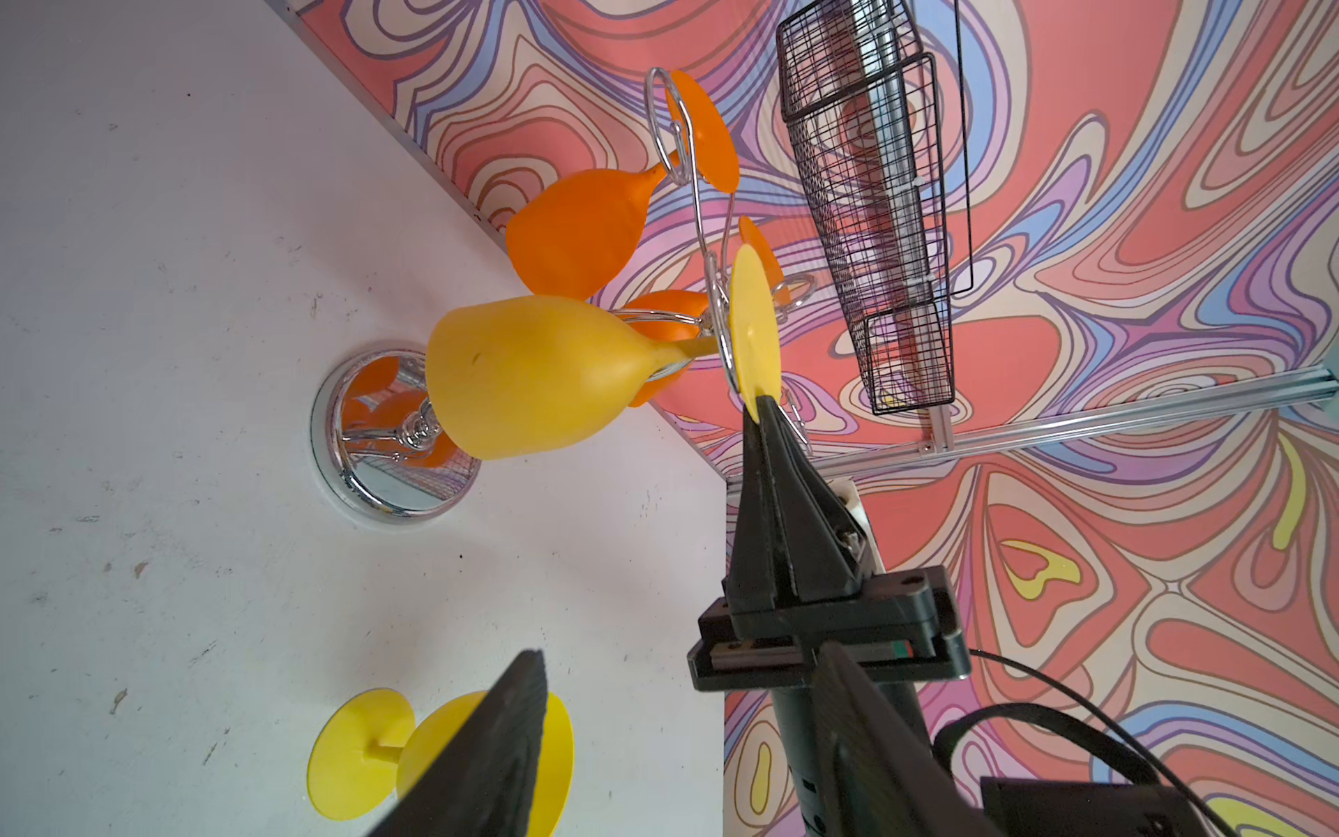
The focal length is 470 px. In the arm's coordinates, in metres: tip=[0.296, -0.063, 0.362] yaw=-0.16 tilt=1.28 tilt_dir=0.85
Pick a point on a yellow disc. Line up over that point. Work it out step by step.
Yellow disc: pixel (351, 780)
Going straight down, the gripper lands at: (78, 683)
Error right in the image ≈ 0.155 m
Error up in the image ≈ -0.060 m
Image right, in the arm's axes = (cos(yaw), sin(yaw)) = (cos(-0.16), sin(-0.16)) = (0.987, -0.159)
Image up, in the arm's axes = (-sin(yaw), cos(yaw)) = (0.159, 0.987)
Move = error right * image right + error up * image up = 0.155 * (0.987, -0.159) + (-0.060) * (0.159, 0.987) = (0.143, -0.084) m
Goal = tip + move = (0.296, -0.063) + (0.143, -0.084) = (0.439, -0.147) m
Length of the move = sqrt(0.143^2 + (-0.084)^2) = 0.166 m
Lined up to begin with (within 0.02 m)? 0.166 >= 0.02, so no
